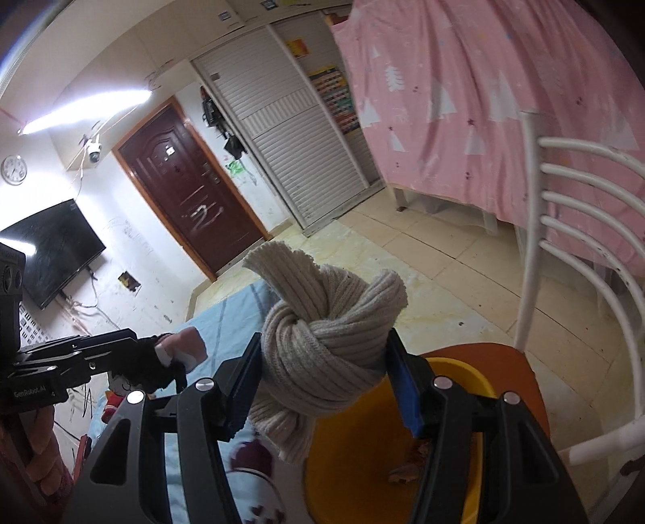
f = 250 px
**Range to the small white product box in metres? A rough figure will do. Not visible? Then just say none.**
none

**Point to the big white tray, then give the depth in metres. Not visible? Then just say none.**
none

**which one closer to camera, point column 251, row 119 or the knotted beige knit rag? Not visible? Then just say none.**
knotted beige knit rag

**Is point column 248, row 360 nearer the camera than point column 280, row 164, or is it the reverse?**
point column 248, row 360

**Nearer to camera: point column 233, row 102, or point column 237, row 285?**
point column 233, row 102

